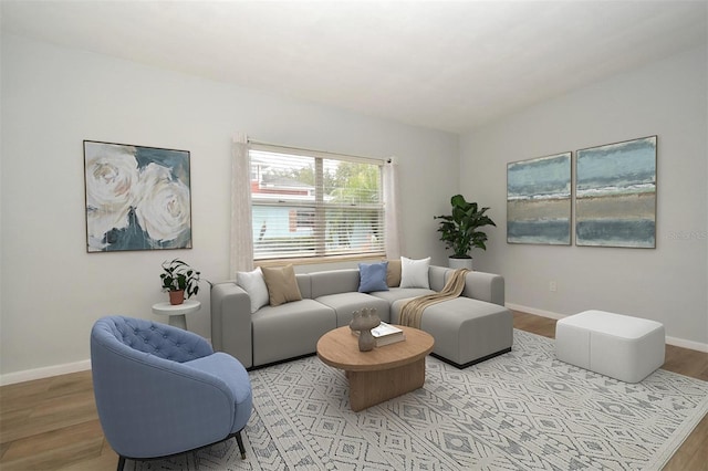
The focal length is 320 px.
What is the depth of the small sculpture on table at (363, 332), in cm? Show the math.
Opposite edges: (365, 308), (365, 352)
Real size ≈ 30.3 cm
Size in the image = 352 - 308 = 44 px
Distance = focal length × real size / size in the image = 320 × 30.3 / 44 = 220.4 cm
